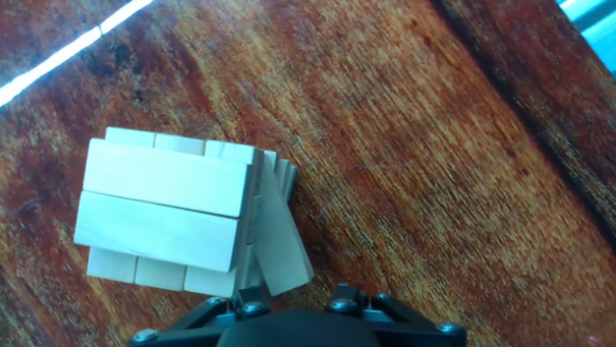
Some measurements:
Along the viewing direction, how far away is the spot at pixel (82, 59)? approximately 32.6 cm
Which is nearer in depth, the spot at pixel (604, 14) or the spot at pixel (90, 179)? the spot at pixel (90, 179)
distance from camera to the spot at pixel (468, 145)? approximately 30.0 cm
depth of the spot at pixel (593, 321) approximately 29.3 cm
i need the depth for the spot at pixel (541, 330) approximately 29.6 cm
